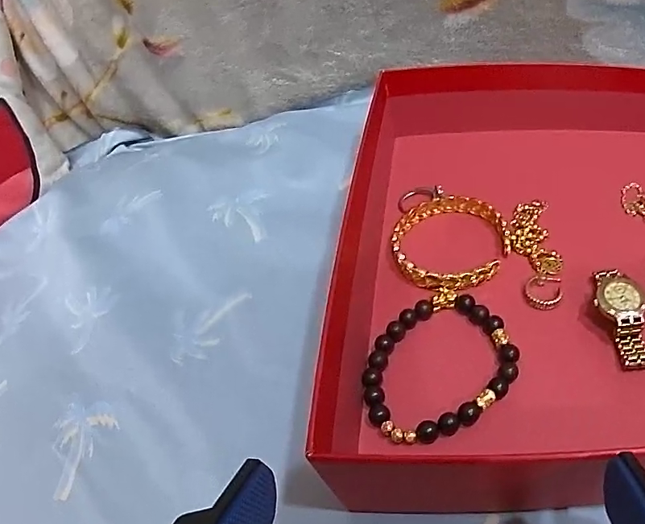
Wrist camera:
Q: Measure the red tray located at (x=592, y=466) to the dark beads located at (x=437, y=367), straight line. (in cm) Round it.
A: 8
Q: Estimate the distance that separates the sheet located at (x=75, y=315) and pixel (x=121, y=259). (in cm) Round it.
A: 4
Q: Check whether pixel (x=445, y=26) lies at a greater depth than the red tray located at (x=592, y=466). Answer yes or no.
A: yes
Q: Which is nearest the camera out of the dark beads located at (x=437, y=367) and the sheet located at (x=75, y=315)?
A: dark beads
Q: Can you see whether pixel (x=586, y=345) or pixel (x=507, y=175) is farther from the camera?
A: pixel (x=507, y=175)
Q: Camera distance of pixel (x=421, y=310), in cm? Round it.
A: 20
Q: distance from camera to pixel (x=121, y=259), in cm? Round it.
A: 29
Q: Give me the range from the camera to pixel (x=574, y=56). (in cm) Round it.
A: 33
